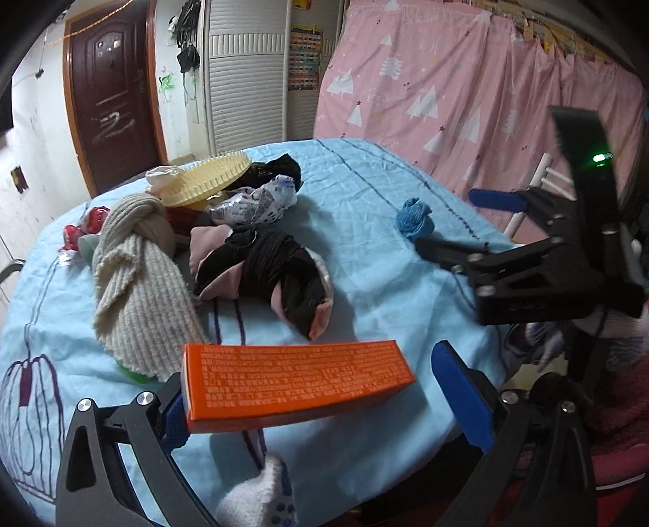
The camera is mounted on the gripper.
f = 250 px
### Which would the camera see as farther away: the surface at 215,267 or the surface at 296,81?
The surface at 296,81

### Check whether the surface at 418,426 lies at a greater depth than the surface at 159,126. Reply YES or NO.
NO

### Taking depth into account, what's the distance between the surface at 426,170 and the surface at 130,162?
2.58 metres

